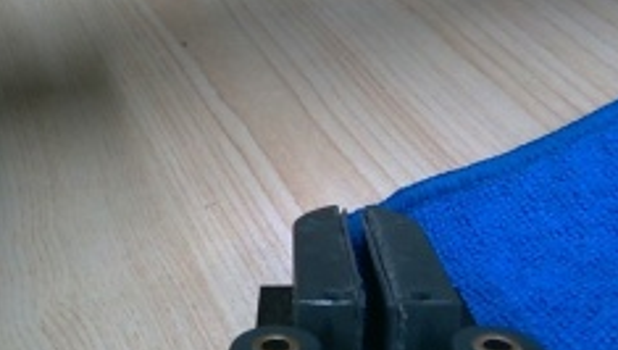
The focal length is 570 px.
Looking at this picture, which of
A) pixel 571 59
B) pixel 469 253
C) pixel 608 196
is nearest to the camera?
pixel 469 253

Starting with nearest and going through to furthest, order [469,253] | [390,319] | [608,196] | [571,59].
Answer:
[390,319]
[469,253]
[608,196]
[571,59]

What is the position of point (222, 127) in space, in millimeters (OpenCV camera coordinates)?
(-25, -13, 164)

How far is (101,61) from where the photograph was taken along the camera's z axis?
0.19 metres

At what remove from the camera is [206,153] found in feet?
0.52

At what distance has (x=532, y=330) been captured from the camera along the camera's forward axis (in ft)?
0.33

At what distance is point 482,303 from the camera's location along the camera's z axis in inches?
4.18

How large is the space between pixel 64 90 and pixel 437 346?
149 millimetres

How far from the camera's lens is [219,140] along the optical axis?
6.36 inches

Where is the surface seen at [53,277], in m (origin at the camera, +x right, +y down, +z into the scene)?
(-0.063, 0.025, 0.139)

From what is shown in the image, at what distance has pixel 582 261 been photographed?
0.11 m

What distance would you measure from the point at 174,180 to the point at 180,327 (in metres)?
0.04

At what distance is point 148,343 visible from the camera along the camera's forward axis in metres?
0.13

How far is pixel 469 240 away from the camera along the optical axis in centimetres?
12.0

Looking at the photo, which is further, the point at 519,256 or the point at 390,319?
the point at 519,256

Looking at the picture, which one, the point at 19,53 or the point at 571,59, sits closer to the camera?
the point at 571,59

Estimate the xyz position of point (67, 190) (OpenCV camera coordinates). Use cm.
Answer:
(-6.6, 0.4, 15.5)

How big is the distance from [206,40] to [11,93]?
0.06 m

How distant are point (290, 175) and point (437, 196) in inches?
1.56

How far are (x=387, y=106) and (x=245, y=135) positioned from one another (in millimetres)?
41

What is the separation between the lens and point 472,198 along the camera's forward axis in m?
0.14

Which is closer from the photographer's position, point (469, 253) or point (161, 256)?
point (469, 253)

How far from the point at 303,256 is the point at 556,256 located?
6.2 centimetres
